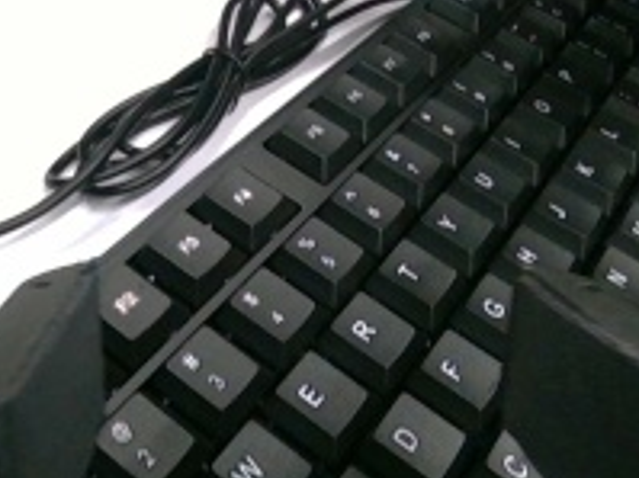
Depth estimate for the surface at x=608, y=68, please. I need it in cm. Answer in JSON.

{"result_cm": 22.0}

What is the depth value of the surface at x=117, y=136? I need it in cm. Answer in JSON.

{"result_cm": 17.7}

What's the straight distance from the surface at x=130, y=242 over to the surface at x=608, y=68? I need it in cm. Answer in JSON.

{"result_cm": 15.4}

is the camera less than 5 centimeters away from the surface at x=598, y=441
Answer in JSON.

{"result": false}

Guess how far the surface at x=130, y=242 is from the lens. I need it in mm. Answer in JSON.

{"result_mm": 148}

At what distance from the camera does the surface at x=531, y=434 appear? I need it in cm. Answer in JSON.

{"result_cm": 9.6}

